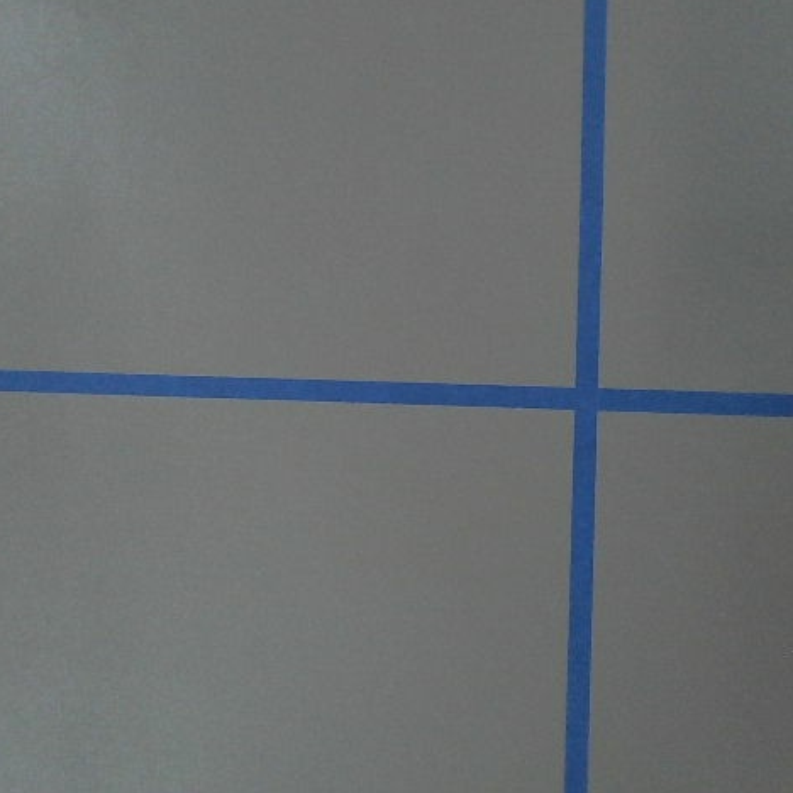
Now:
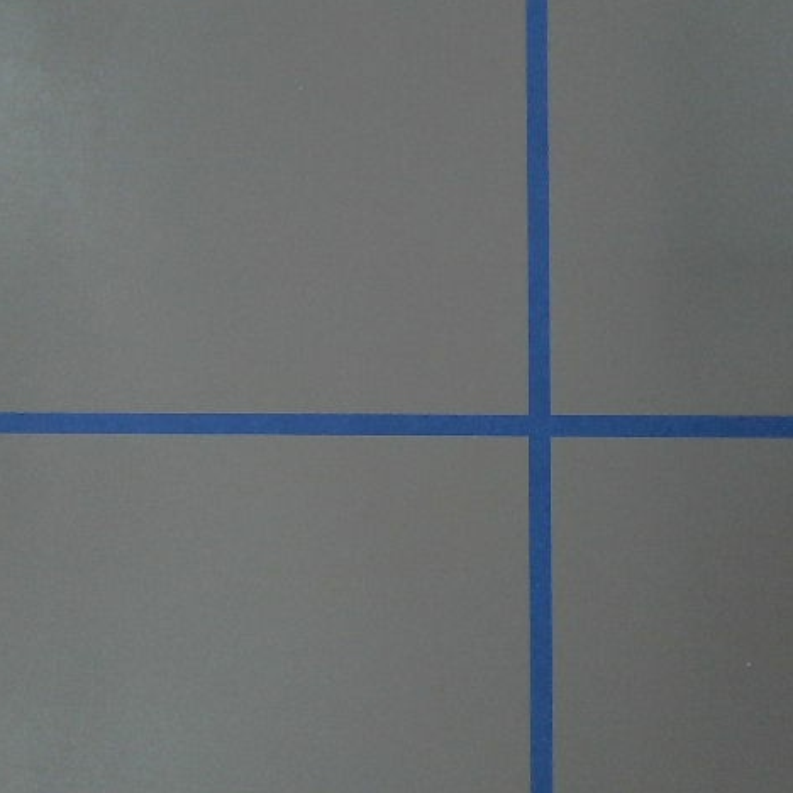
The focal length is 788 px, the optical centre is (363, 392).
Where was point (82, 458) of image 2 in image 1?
[110, 420]
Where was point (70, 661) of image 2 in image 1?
[94, 627]
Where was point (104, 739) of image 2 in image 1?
[128, 707]
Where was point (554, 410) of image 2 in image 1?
[602, 383]
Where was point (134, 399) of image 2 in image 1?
[166, 360]
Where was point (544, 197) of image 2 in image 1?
[599, 161]
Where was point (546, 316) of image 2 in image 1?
[597, 285]
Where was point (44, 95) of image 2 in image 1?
[78, 41]
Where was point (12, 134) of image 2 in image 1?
[44, 81]
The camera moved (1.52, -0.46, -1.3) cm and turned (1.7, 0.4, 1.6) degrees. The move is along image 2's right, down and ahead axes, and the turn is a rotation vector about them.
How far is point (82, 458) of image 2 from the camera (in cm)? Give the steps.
In image 1: (110, 420)
Lens distortion: small
With the camera's turn undone = (110, 420) rotated by (-1.7, -0.4, -1.6) degrees = (105, 451)
Disparity in x = 105 - 82 = 23 px
Pixels from centre = 105 - 363 = -258 px
Depth = (focal length * move right - pixels from centre * move ahead) / disparity = (788 * 1.52 - (-258) * (-1.3)) / 23 = (1197.76 - 335.4) / 23 = 862.36 / 23 = 37.5 cm
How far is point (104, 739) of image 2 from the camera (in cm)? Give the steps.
In image 1: (128, 707)
Lens distortion: small
With the camera's turn undone = (128, 707) rotated by (-1.7, -0.4, -1.6) degrees = (128, 742)
Disparity in x = 128 - 104 = 24 px
Pixels from centre = 128 - 363 = -235 px
Depth = (focal length * move right - pixels from centre * move ahead) / disparity = (788 * 1.52 - (-235) * (-1.3)) / 24 = (1197.76 - 305.5) / 24 = 892.26 / 24 = 37.2 cm
